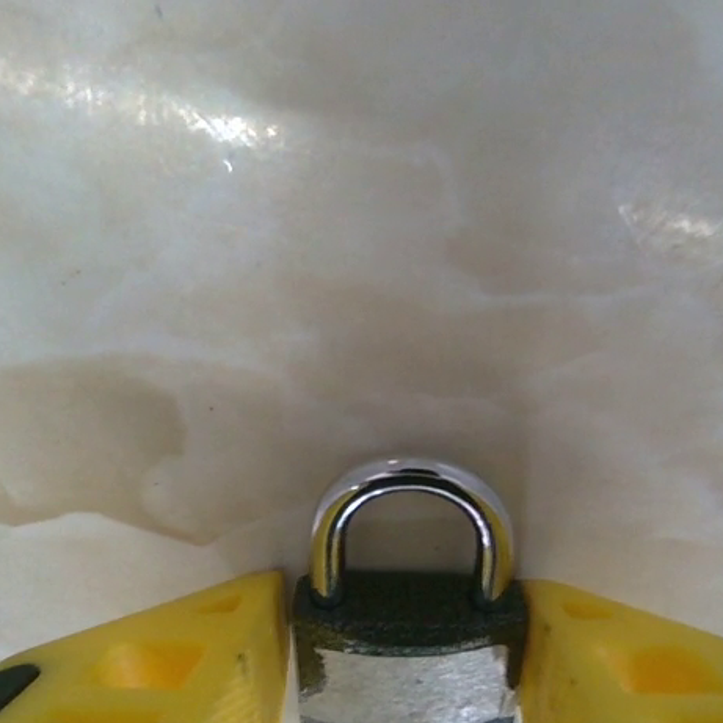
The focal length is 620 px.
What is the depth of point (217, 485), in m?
0.08
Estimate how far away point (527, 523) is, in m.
0.09
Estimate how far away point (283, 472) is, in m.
0.08
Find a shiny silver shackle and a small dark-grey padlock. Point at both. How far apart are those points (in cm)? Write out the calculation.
Shiny silver shackle: pixel (377, 479), depth ≈ 8.1 cm
Small dark-grey padlock: pixel (408, 657), depth ≈ 8.3 cm
Gap across the image ≈ 2.5 cm
Depth gap = 8.3 − 8.1 = 0.2 cm
Straight-line distance = √(gap across the image² + depth gap²) = √(2.5² + 0.2²) = 2.5 cm
